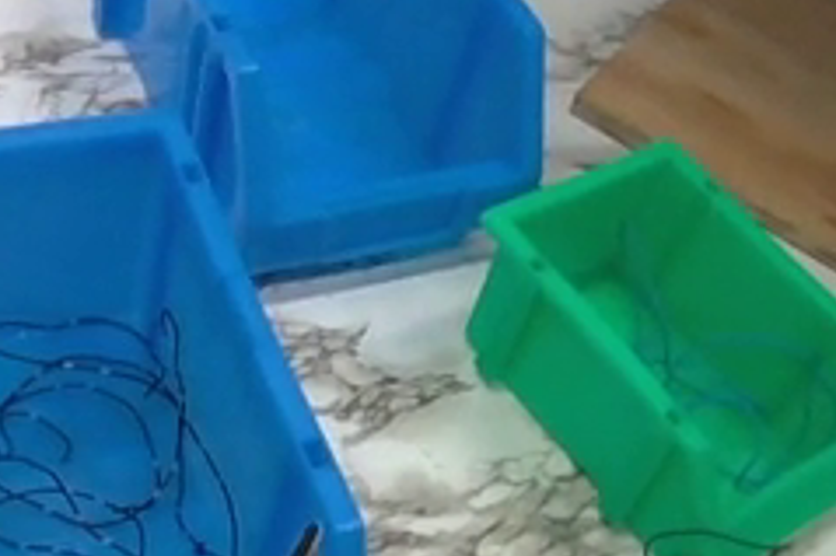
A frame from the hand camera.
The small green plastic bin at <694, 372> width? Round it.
0.19 m.
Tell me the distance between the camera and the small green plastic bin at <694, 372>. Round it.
0.66 m.
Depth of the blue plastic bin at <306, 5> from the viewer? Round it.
0.77 m.
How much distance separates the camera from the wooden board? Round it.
0.80 m.
